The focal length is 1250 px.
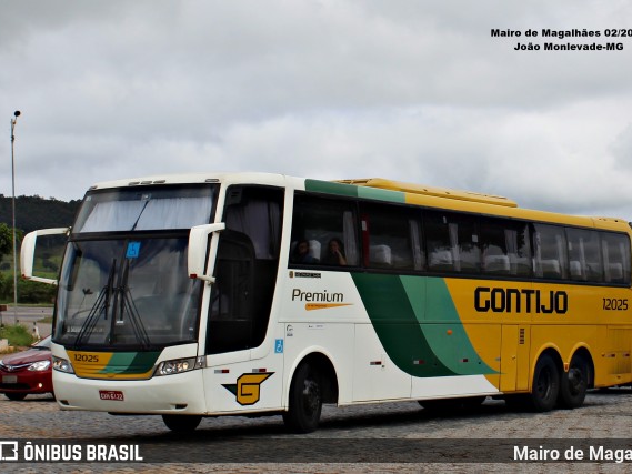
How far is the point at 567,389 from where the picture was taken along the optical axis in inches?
942

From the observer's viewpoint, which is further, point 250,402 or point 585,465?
point 250,402

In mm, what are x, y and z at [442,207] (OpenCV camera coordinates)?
(2102, -498, 20775)

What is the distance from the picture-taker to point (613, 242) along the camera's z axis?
26.0 meters

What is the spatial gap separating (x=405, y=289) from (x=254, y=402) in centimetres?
418

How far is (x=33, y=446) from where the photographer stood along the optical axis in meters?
15.1

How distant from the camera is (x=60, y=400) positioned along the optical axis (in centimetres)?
1610

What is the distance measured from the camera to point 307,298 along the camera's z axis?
17346 millimetres

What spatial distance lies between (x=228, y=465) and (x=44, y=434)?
4798mm

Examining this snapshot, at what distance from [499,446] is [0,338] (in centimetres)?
3614

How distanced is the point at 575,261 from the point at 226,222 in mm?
10667

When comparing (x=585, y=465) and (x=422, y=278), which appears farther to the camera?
(x=422, y=278)

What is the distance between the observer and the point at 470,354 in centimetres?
2108

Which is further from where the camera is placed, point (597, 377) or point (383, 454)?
point (597, 377)

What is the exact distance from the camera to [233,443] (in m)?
16.1

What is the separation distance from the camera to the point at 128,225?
16294mm

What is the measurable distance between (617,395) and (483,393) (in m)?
8.31

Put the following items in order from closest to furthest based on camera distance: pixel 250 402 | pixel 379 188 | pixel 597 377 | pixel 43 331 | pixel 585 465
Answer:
pixel 585 465 < pixel 250 402 < pixel 379 188 < pixel 597 377 < pixel 43 331

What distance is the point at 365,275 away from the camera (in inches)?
731

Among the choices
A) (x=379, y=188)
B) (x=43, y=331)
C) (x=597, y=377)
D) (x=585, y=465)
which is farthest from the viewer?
(x=43, y=331)

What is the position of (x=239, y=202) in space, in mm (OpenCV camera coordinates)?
(-995, -447, 16278)

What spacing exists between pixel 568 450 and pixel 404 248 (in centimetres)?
516

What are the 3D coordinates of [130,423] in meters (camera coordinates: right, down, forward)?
(-2.97, 2.99, 20.11)
